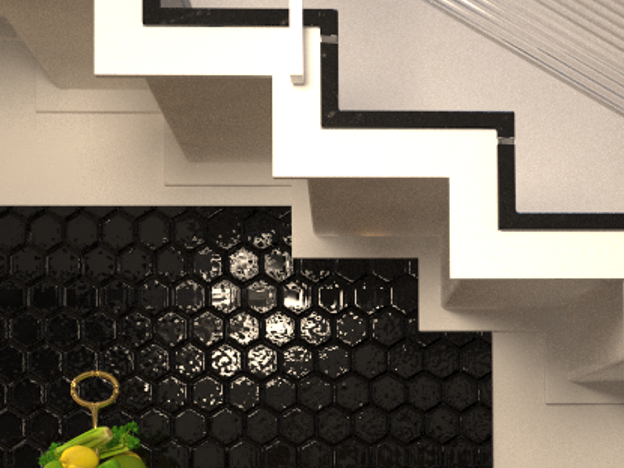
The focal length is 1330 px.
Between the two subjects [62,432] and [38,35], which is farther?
[62,432]

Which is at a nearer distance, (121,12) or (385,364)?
(121,12)

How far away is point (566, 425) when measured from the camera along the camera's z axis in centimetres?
305

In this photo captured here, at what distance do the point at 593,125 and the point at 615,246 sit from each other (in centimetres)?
100

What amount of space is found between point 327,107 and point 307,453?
1054 millimetres

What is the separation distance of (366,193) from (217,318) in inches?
24.7

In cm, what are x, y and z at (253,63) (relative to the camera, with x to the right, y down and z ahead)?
(-10, -28, 228)

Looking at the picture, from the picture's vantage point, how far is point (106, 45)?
2293 millimetres

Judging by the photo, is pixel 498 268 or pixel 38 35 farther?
pixel 38 35

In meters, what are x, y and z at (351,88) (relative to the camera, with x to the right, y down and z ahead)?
(0.09, -0.34, 3.20)

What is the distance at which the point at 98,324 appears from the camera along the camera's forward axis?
3.10 metres

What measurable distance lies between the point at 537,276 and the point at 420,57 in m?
1.11

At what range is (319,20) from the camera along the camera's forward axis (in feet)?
7.49

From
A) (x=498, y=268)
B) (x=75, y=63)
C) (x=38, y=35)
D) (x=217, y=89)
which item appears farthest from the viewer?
(x=75, y=63)

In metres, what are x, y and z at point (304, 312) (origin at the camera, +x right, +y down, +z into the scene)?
(-0.02, 0.18, 3.09)

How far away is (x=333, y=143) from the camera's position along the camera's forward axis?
2259mm

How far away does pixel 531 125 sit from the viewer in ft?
10.4

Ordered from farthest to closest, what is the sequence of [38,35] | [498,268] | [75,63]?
[75,63] > [38,35] > [498,268]

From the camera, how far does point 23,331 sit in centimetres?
310

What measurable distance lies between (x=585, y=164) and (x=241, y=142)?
0.82m

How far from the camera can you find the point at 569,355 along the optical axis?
9.94 feet

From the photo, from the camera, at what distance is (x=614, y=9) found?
2232mm

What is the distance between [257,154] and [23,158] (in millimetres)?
560
